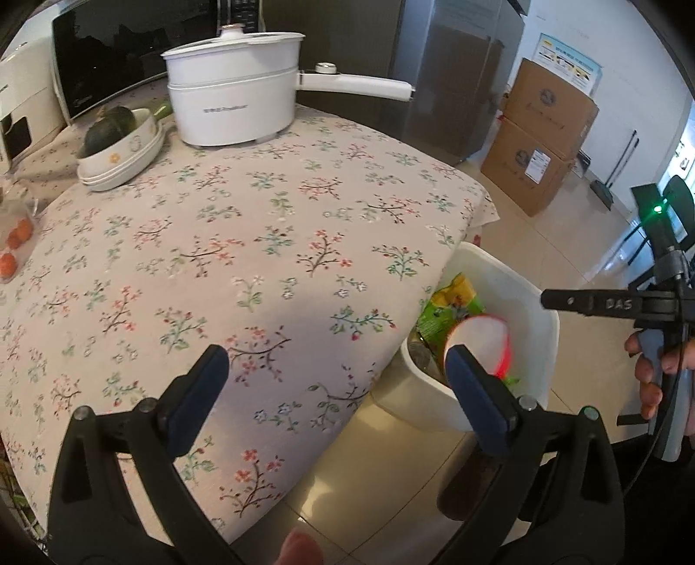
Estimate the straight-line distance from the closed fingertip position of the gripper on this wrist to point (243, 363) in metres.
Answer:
0.100

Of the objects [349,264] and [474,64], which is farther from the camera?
[474,64]

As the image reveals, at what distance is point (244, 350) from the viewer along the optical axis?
19.7 centimetres

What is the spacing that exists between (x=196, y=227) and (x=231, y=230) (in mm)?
45

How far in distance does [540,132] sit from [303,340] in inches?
44.52

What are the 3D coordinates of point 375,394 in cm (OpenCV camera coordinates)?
(7.1, 21.7, 44.3)

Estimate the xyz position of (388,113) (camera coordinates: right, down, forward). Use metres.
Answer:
(0.121, -0.370, 0.527)

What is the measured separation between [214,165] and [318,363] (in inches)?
12.44

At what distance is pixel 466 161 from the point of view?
3.537 ft

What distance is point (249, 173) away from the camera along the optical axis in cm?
33.2

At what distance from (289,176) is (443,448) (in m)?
0.556

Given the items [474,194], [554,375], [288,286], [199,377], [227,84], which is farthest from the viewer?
[554,375]

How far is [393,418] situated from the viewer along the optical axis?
449 mm

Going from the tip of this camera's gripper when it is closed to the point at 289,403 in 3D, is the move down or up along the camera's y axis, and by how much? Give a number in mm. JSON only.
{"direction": "down", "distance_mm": 59}

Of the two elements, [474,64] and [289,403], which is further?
[474,64]

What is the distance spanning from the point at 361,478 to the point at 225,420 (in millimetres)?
363

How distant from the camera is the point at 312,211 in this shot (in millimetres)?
294

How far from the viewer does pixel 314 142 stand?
397 mm

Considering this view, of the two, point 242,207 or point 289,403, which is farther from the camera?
point 242,207

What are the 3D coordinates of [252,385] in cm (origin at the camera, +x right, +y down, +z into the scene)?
(-6.3, 8.3, 18.2)

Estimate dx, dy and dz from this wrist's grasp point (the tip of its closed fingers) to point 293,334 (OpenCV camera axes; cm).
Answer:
(-3.4, 1.4, 7.8)

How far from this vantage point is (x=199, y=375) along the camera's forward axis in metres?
0.082

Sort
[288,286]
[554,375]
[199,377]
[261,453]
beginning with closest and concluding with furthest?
[199,377] → [261,453] → [288,286] → [554,375]

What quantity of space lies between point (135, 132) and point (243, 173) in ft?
0.638

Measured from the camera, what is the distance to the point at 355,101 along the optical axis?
0.568 meters

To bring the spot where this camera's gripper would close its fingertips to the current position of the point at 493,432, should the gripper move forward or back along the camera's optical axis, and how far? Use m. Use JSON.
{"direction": "back", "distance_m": 0.067}

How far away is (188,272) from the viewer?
9.16 inches
